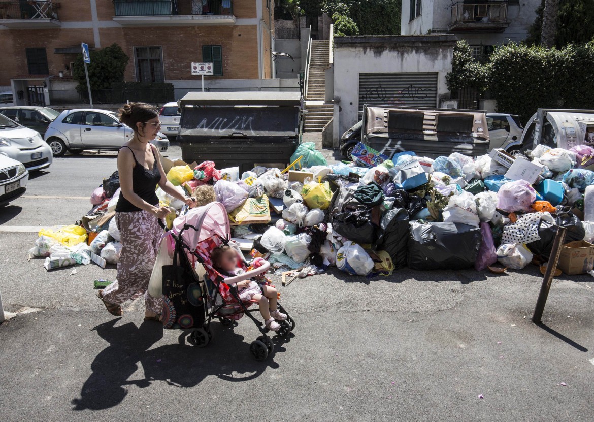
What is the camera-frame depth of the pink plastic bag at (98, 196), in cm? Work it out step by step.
Edges: (98, 186), (98, 204)
True span parallel to the image plane: about 26.9 cm
Span in pixels = 204 - 186 = 18 px
Focal length: about 470 px
Depth = focal length * true span / span in pixels = 470 * 26.9 / 18 = 702.4 cm
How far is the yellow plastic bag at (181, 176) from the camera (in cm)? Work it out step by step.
Edges: (166, 175), (193, 175)
True span parallel to the image plane: about 39.2 cm
Span in pixels = 193 - 166 = 27 px
Depth = focal length * true span / span in pixels = 470 * 39.2 / 27 = 682.4 cm
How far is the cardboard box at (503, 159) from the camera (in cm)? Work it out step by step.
Edges: (491, 150), (512, 163)
True span parallel to the image plane: about 36.0 cm
Span in pixels = sqrt((512 - 491)^2 + (163 - 150)^2) = 25 px
Depth = focal length * true span / span in pixels = 470 * 36.0 / 25 = 676.8 cm
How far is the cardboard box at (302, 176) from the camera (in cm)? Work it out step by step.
Edges: (288, 175), (312, 178)
True span parallel to the image plane: about 36.0 cm
Span in pixels = sqrt((312 - 288)^2 + (178 - 175)^2) = 24 px
Depth = focal length * true span / span in pixels = 470 * 36.0 / 24 = 705.0 cm
